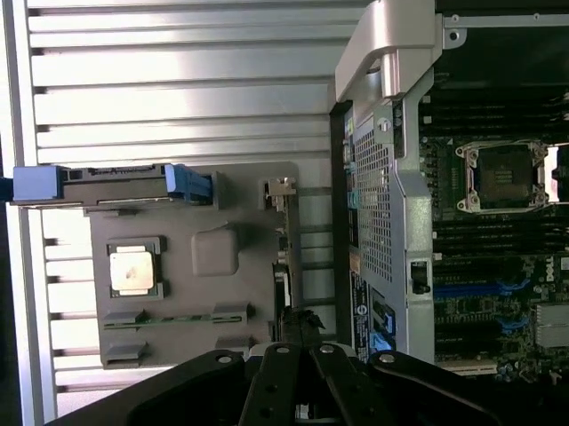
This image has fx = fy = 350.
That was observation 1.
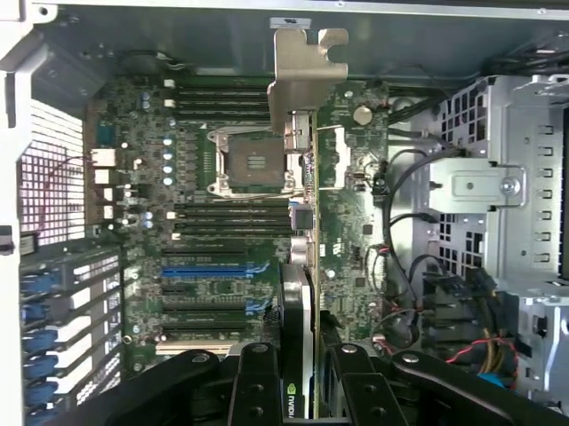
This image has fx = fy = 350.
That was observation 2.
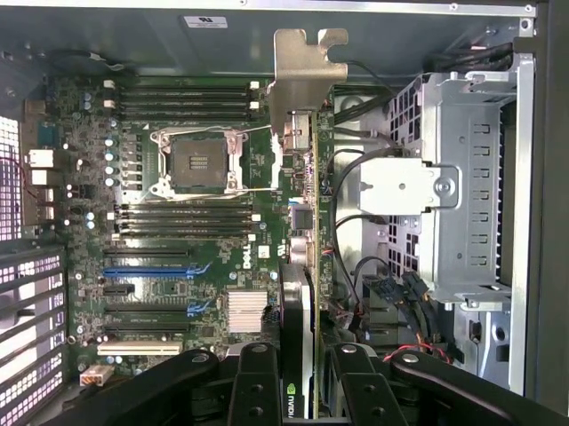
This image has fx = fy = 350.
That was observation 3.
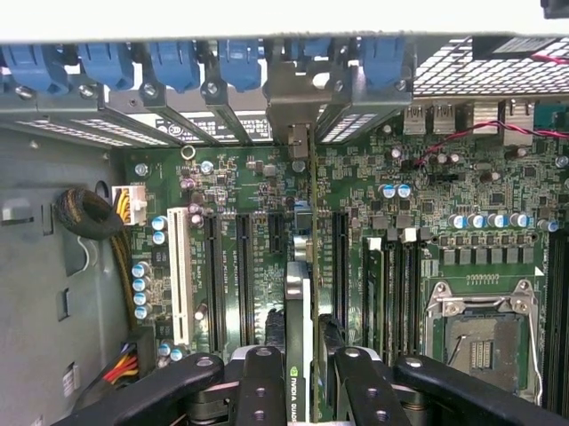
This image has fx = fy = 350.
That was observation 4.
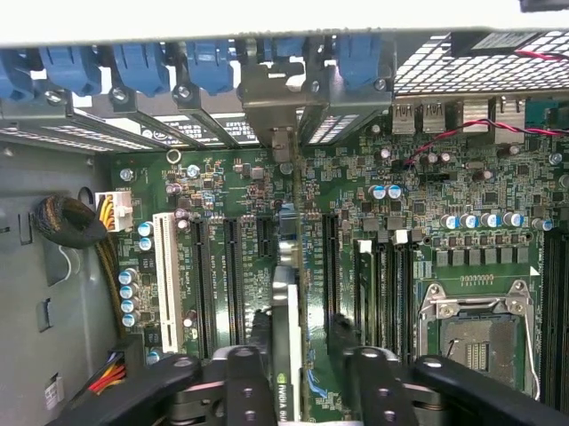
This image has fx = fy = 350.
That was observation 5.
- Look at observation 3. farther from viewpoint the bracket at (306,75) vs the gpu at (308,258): The gpu.
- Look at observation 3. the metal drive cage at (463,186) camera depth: 29.9 cm.
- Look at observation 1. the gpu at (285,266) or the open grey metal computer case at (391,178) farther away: The gpu.
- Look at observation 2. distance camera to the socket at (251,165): 37.2 cm.
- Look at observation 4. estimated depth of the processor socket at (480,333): 23.2 cm.
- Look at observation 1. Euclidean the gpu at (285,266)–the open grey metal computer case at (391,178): 12.0 cm.
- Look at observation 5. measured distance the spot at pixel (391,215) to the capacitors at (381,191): 1.8 cm.
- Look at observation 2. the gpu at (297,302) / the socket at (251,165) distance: 25.6 cm.
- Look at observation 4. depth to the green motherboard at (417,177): 22.4 cm.
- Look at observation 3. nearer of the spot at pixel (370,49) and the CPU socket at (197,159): The spot at pixel (370,49).
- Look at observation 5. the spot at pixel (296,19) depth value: 6.9 cm.
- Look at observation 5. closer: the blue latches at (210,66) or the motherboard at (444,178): The blue latches.
